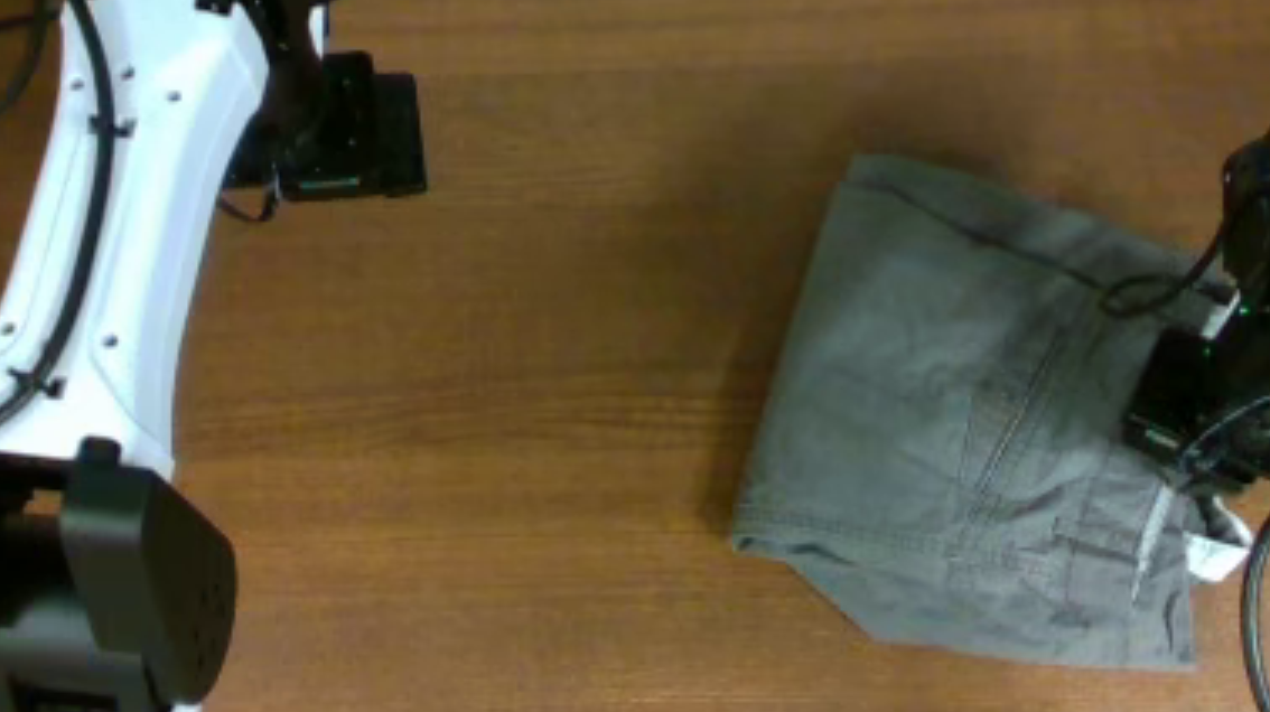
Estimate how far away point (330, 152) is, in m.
0.734
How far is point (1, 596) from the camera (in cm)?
53.0
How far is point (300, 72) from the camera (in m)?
0.658
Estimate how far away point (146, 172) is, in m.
0.525
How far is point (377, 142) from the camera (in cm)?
73.8
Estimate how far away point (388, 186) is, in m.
0.754
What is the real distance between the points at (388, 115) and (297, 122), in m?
0.080
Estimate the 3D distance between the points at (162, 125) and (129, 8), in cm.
4.9
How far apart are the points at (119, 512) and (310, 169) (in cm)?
28.9
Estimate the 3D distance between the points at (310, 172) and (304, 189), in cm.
1.2
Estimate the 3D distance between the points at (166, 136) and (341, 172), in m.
0.203
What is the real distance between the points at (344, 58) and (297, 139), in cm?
6.4
